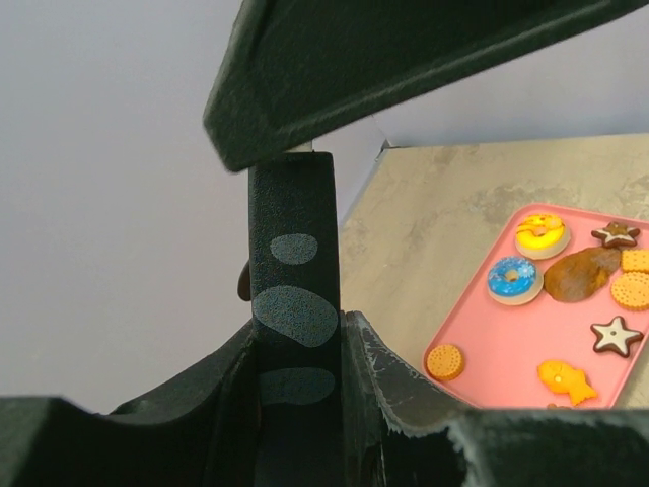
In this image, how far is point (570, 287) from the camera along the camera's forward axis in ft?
1.723

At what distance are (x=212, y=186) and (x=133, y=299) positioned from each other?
0.215 metres

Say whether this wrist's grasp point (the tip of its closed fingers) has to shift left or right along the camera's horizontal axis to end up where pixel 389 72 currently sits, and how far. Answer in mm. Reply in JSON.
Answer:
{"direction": "right", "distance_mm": 17}

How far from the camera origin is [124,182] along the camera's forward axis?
24.59 inches

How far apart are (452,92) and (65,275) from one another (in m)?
0.700

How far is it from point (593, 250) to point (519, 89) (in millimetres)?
324

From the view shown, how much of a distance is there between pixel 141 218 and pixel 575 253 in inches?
23.71

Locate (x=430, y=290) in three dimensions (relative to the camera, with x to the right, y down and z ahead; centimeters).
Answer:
(16.2, 7.2, 66.1)

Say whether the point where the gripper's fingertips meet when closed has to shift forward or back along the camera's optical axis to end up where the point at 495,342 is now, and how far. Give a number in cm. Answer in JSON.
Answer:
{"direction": "forward", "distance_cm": 40.2}

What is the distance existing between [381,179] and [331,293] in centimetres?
80.3

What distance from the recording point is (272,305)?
0.379 feet

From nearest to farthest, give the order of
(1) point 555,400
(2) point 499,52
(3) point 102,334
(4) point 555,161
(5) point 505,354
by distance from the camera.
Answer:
(2) point 499,52 < (1) point 555,400 < (5) point 505,354 < (3) point 102,334 < (4) point 555,161

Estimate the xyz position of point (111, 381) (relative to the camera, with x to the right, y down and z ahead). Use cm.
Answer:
(-31.0, 20.1, 63.2)

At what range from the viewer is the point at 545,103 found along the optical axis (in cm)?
71.7

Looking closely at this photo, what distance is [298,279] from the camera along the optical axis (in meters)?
0.116

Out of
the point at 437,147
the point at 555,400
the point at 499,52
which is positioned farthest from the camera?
the point at 437,147

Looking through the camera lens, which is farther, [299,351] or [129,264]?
[129,264]

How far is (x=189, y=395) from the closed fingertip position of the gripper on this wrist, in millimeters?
75

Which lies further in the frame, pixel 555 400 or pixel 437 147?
pixel 437 147

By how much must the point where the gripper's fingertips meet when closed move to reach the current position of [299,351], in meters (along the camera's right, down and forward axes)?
(-0.001, 0.000, -0.041)

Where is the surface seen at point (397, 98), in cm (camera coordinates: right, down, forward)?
(1.4, -2.7, 8.1)

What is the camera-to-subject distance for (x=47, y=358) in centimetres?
57.7

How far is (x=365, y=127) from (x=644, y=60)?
50.2cm

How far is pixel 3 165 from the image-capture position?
1.734ft

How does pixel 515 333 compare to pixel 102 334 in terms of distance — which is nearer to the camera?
pixel 515 333

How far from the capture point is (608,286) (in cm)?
51.5

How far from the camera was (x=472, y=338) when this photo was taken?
0.572m
